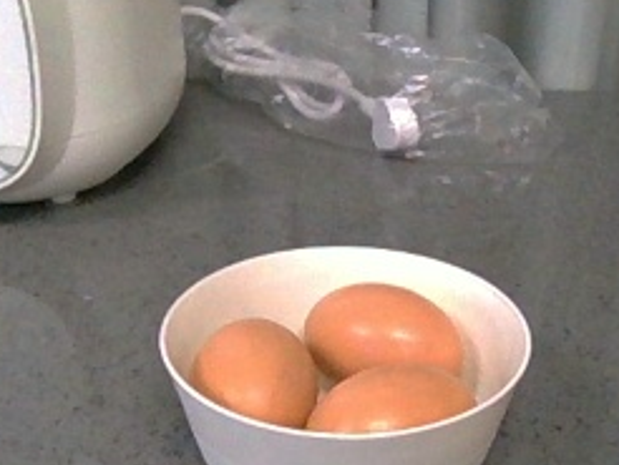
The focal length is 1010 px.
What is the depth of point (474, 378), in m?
0.347
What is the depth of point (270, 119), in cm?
65.3
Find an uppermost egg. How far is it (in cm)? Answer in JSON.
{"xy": [366, 325], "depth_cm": 34.8}
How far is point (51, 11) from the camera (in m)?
0.452
